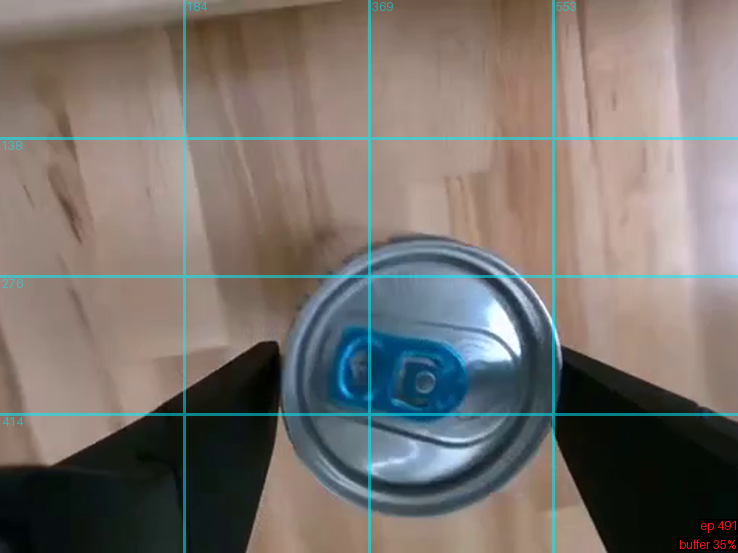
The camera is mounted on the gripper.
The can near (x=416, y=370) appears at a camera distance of nine centimetres.
